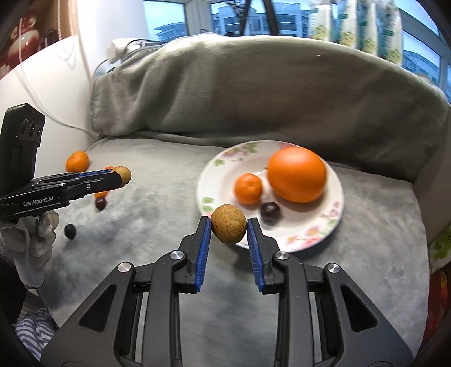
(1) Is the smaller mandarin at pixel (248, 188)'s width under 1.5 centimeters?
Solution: No
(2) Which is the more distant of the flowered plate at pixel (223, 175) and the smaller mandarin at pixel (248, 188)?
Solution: The flowered plate sits farther back.
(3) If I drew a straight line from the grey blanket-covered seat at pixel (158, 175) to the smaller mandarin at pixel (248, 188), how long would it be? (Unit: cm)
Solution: Around 16.6 centimeters.
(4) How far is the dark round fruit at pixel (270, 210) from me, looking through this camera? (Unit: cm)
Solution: About 18.5 centimeters from the camera.
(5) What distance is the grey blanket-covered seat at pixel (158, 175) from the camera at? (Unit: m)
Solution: That's 0.282 meters.
